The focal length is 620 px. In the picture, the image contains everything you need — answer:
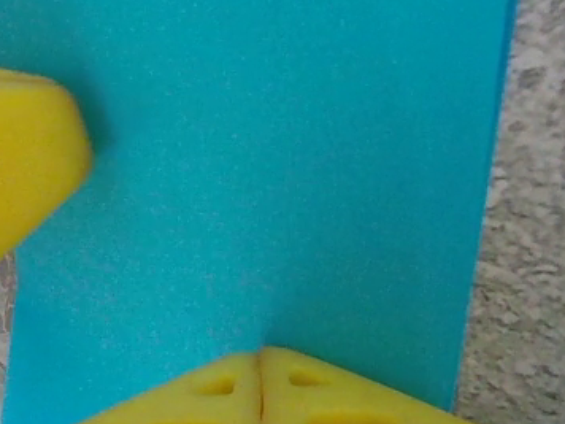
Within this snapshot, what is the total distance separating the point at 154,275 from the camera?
0.349 feet

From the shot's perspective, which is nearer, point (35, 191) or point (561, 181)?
point (561, 181)

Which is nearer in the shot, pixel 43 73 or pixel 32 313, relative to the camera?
pixel 43 73

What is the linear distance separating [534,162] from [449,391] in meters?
0.031

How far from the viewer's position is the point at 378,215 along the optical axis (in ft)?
0.245

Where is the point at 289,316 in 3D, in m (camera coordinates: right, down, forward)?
(0.001, 0.015, 0.090)

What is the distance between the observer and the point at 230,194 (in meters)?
0.089

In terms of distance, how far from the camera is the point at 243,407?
7.5 cm

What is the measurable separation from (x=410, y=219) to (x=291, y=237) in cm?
1.8

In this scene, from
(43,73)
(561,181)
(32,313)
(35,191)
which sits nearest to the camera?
(561,181)

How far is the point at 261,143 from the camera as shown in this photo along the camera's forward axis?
82 mm

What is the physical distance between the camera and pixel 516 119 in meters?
0.061

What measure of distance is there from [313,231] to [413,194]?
0.63 inches

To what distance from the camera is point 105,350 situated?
0.123m

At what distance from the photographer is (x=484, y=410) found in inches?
2.95

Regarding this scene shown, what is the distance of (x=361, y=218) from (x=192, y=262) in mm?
34

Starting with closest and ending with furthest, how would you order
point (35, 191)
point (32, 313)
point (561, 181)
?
point (561, 181) → point (35, 191) → point (32, 313)

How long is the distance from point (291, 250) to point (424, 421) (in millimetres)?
27

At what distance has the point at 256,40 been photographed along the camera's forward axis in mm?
77

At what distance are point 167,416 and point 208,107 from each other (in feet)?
0.132

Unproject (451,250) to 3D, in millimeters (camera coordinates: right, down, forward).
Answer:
(19, 4, 70)

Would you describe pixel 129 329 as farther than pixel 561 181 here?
Yes

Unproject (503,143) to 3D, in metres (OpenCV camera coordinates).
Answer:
(0.022, -0.007, 0.063)
